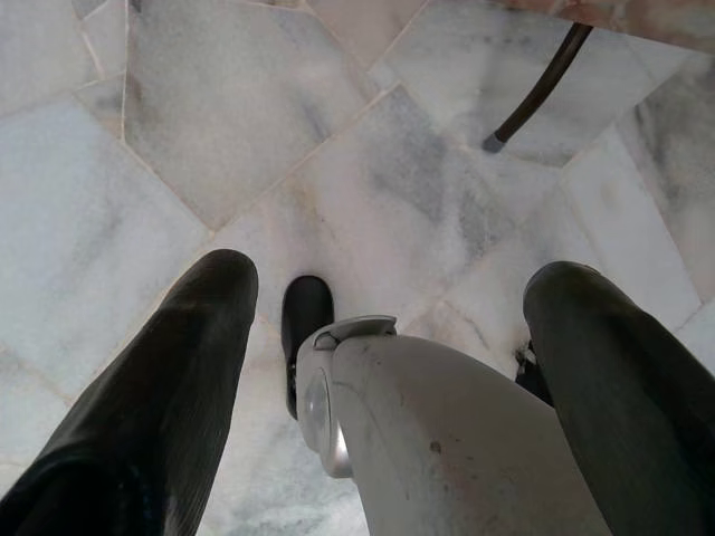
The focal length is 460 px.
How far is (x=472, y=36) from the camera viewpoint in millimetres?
653

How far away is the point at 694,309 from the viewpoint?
0.705 m

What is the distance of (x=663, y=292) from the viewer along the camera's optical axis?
698 mm

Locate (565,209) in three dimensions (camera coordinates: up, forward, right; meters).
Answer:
(0.084, 0.675, 0.308)

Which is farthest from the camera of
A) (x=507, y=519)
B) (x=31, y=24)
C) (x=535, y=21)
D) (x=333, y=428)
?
(x=535, y=21)

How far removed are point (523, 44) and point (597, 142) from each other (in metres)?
0.184

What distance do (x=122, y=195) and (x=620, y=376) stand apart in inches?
25.23

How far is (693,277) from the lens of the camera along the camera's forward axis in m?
0.704

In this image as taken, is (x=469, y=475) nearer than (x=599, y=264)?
Yes

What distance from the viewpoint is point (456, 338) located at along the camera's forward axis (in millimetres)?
653

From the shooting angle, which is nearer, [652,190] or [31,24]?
[31,24]

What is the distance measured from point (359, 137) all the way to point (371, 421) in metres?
0.520

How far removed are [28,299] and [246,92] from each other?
392mm

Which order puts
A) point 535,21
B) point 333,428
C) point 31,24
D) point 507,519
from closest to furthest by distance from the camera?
point 507,519 < point 333,428 < point 31,24 < point 535,21

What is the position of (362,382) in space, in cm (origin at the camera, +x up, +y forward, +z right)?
(-5.1, 19.9, 0.1)

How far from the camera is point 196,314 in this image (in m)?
0.074

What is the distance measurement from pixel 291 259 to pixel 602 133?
50.5cm

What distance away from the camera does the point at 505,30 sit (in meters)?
0.659

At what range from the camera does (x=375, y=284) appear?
2.092ft

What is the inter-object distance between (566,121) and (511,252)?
0.712 feet

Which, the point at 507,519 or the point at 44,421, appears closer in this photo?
the point at 507,519

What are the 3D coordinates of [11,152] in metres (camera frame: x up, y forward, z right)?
(0.145, 0.578, -0.446)

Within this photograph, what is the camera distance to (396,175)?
0.641 meters
